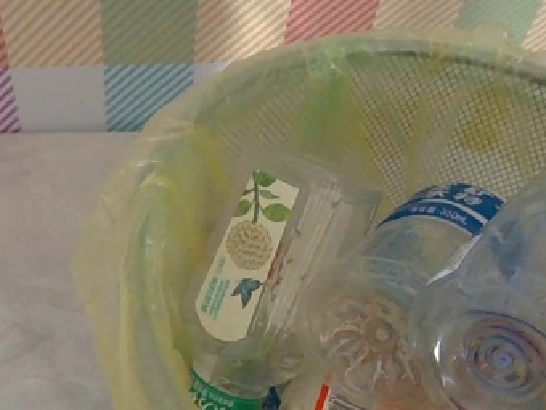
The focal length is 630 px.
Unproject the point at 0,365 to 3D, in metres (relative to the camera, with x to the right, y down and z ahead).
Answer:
(-0.205, 0.121, 0.459)

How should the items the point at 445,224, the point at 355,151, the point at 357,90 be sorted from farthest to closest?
the point at 355,151, the point at 357,90, the point at 445,224

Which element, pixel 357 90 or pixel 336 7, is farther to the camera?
pixel 336 7

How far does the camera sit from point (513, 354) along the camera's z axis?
177 millimetres

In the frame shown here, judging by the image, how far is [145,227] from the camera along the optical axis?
0.705 ft

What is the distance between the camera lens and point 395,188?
371 mm

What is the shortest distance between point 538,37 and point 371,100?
1.458 ft

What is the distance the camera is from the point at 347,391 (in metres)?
0.278

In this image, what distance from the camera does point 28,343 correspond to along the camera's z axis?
47.5 cm

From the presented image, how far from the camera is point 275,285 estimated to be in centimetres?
28.4

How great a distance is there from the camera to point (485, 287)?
0.183 metres

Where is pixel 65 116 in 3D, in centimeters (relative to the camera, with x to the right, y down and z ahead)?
(-21.2, -9.0, 62.7)

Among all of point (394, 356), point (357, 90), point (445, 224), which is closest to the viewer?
point (394, 356)

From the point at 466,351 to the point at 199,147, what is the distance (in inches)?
5.12

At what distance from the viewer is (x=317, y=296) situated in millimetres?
267

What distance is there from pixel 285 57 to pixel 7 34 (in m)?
0.365

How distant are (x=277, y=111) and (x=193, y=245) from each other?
0.074 meters

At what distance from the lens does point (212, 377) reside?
30.0cm

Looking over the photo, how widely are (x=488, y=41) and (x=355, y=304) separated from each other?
15.1cm

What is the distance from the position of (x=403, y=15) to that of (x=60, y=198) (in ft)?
1.236

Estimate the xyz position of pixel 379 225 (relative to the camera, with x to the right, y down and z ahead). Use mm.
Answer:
(47, 9, 287)

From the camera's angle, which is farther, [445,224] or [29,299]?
[29,299]

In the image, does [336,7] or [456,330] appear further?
[336,7]
